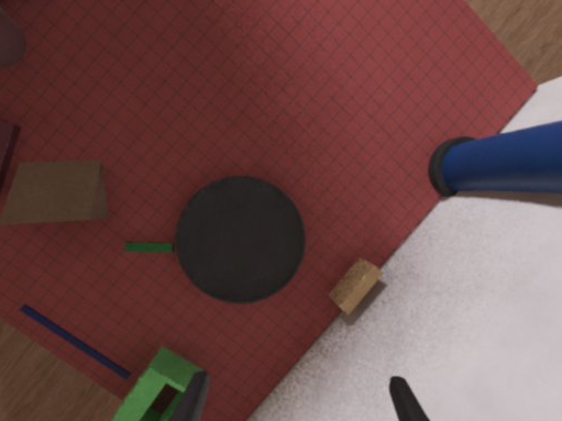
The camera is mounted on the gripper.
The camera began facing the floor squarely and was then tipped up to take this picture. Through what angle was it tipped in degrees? 6
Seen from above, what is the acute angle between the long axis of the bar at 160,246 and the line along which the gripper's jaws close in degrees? 1
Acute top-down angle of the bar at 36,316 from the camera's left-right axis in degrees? 40
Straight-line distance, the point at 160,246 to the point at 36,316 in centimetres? 19.2
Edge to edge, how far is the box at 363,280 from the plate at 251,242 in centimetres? 6.5
